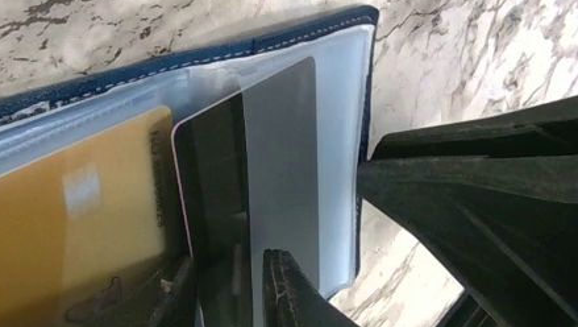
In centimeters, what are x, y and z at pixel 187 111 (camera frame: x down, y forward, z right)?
(-1.2, 13.3, -2.4)

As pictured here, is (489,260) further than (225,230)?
Yes

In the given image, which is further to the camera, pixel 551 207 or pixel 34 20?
pixel 551 207

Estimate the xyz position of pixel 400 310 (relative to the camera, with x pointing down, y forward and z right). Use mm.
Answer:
(74, 286, 56)

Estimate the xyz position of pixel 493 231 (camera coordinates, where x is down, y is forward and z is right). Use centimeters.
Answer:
(2.0, 17.0, 6.0)

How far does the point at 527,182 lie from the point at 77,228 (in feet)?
0.370

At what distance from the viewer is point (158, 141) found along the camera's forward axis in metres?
0.128

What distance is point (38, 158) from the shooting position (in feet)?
0.347

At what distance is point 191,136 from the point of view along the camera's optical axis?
0.130m

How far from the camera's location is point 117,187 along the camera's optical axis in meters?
0.121

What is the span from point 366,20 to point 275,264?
92 mm

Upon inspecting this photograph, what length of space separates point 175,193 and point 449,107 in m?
0.158

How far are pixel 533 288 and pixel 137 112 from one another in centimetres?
13.1

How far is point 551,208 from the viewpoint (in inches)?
6.21

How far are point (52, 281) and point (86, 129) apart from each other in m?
0.032

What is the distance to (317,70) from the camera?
16.7cm

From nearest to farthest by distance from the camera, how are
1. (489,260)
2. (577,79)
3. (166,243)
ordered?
(166,243), (489,260), (577,79)

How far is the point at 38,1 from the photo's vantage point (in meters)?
0.107

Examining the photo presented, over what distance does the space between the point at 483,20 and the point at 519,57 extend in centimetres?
5.6

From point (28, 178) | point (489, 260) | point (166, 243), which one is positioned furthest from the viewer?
point (489, 260)

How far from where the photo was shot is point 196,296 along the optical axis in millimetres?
140

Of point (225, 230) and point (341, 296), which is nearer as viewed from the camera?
point (225, 230)

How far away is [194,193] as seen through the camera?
0.446ft
